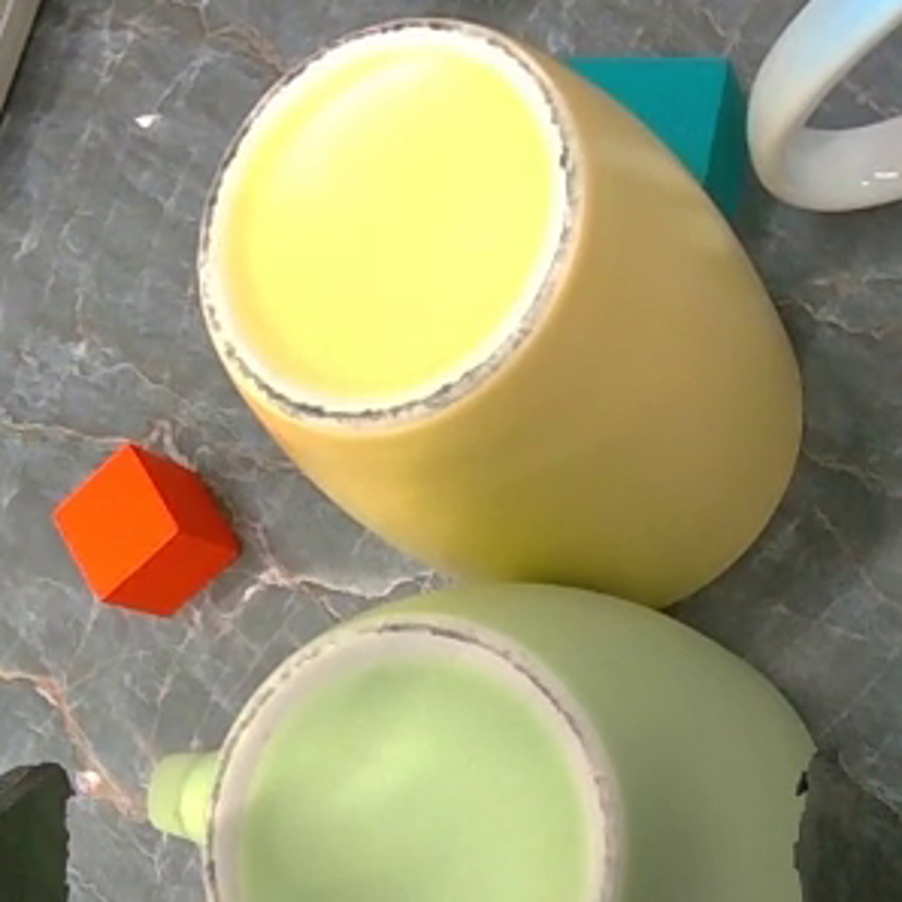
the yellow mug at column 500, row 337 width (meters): 0.068
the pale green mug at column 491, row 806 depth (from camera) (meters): 0.157
